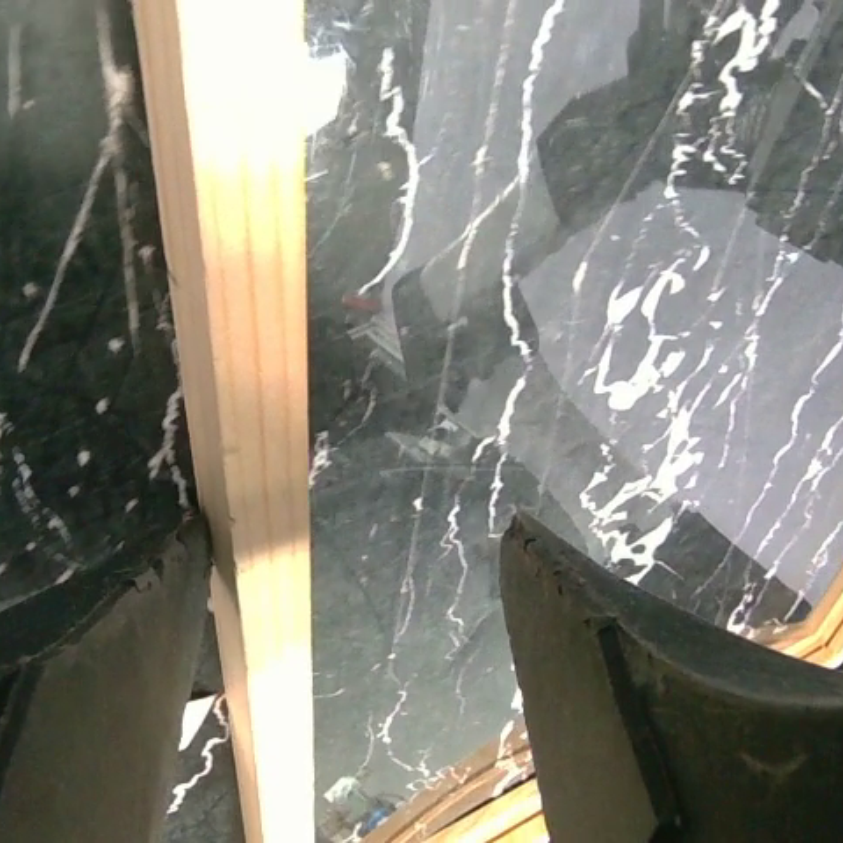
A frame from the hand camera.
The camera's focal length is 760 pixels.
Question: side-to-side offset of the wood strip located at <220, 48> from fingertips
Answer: Left: 1.5 centimeters.

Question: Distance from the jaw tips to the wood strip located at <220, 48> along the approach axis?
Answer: 1.0 centimeters.

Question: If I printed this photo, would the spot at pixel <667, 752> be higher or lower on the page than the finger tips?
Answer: Lower.

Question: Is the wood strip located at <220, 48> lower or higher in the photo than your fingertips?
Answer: Higher.

